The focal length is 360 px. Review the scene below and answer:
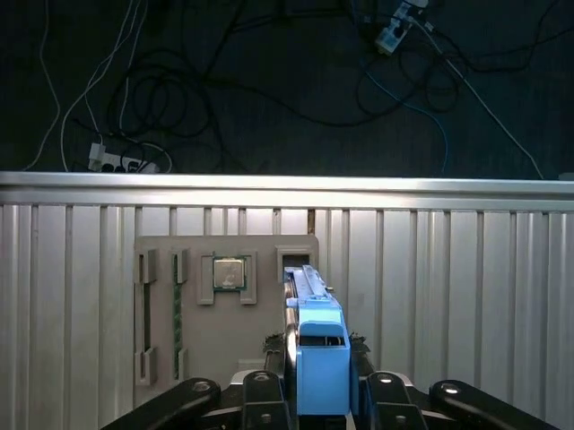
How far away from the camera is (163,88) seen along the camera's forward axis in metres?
1.23

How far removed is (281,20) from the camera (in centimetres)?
122.0

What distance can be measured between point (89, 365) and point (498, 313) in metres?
0.48

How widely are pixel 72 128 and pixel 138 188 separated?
1.06 metres

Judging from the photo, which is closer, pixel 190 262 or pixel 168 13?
pixel 190 262

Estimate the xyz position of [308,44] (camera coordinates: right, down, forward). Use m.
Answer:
(0.074, -0.608, 1.225)

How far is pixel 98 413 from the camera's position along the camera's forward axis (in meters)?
0.40

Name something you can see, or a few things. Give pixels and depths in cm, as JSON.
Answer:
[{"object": "disk", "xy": [318, 344], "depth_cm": 13.8}, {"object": "grey fixture plate", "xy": [225, 313], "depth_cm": 39.9}, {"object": "processor", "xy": [229, 273], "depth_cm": 38.8}]

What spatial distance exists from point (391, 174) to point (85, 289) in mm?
1061

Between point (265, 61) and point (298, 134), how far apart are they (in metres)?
0.28

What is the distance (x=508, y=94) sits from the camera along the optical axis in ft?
4.10

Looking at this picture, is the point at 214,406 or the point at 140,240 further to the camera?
the point at 140,240

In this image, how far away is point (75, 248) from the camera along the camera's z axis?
15.83 inches

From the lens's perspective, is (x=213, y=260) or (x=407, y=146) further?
(x=407, y=146)

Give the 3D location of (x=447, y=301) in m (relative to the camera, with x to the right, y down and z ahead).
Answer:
(0.189, 0.096, 0.414)

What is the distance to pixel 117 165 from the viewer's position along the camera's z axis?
121.5 centimetres

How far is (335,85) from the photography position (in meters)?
1.23

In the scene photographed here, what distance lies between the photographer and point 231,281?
388 millimetres
